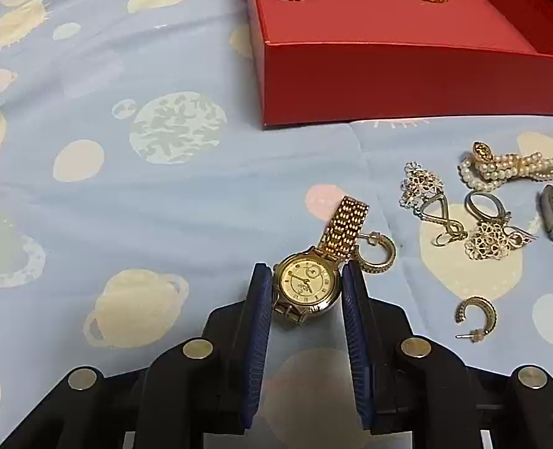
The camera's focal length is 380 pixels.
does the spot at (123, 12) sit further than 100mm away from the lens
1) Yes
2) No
1
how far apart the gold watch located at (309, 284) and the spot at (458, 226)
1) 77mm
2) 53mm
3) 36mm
1
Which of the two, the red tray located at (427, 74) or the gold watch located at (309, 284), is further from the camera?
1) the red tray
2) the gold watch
1
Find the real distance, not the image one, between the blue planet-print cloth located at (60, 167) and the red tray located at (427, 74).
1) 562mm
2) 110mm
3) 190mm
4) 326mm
3
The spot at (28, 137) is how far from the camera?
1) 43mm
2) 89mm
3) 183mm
3
